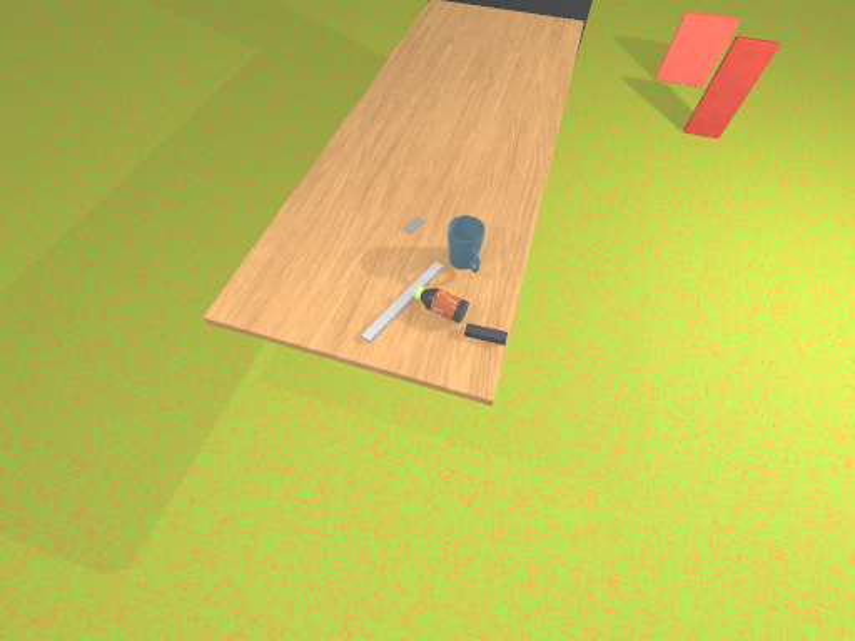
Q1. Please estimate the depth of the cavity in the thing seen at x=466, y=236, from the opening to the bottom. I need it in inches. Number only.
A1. 4.1

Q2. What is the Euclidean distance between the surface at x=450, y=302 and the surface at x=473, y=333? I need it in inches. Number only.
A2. 3.4

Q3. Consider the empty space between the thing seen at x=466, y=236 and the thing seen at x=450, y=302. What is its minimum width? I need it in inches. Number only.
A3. 3.3

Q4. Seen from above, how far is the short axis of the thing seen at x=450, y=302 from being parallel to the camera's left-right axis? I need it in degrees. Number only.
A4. 62

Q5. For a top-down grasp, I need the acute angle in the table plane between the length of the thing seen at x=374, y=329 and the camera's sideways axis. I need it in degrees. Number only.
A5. 52

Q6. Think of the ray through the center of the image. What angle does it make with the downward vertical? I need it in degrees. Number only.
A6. 33

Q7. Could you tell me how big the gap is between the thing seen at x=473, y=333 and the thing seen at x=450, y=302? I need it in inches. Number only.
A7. 0.7

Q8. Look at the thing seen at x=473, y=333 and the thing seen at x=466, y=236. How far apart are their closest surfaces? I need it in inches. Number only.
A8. 5.3

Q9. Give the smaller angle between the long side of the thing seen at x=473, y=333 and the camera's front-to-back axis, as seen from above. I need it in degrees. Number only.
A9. 76

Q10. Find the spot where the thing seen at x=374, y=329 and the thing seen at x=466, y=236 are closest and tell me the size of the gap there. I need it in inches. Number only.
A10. 0.9

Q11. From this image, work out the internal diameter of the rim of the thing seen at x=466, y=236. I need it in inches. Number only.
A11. 3.3

